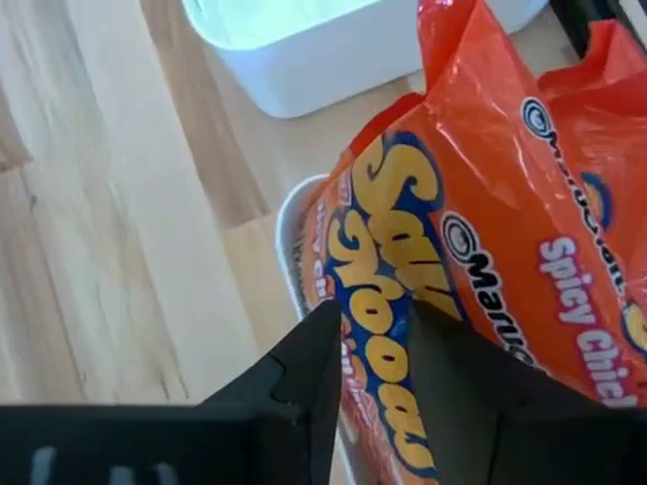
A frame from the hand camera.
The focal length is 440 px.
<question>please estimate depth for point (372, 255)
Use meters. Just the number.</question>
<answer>0.106</answer>
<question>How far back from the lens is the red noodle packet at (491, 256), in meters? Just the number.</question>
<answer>0.080</answer>
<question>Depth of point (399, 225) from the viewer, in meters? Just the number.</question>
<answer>0.096</answer>
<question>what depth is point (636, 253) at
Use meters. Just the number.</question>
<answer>0.100</answer>
